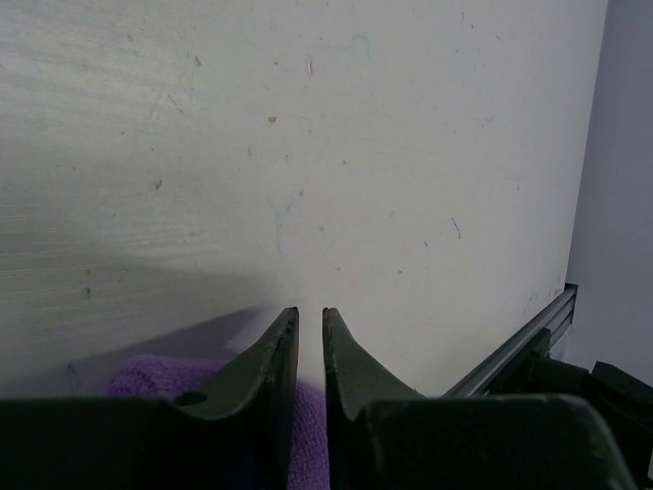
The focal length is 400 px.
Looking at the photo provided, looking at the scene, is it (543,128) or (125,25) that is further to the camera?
(543,128)

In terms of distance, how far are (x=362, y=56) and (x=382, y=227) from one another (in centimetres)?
8.3

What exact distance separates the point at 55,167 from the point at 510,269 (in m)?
0.389

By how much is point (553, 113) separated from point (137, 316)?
0.462 meters

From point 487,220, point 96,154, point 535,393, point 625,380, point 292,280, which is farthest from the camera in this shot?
point 535,393

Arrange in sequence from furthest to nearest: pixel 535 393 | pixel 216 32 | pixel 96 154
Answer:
pixel 535 393 → pixel 216 32 → pixel 96 154

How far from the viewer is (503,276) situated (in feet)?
1.246

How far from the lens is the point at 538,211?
0.440 m

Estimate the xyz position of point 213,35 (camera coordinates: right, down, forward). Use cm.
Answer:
(-3.5, -6.6, 12.5)

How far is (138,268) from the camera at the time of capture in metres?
0.118

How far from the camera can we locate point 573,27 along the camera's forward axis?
0.435 meters

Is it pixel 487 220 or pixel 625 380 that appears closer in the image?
pixel 487 220

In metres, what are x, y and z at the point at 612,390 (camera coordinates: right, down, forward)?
(0.285, 0.145, 0.387)

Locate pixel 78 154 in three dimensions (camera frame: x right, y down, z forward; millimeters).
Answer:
(-64, -23, 103)

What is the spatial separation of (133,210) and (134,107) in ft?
0.093

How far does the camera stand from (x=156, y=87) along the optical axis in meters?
0.114

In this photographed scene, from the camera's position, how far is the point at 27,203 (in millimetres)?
96

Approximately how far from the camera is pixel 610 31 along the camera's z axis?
0.580 metres

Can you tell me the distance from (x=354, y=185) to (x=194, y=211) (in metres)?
0.083

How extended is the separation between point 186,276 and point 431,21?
0.624 feet

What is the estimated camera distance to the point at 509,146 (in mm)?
338

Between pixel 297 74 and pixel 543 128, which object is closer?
pixel 297 74

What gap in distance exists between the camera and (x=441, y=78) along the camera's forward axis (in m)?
0.235
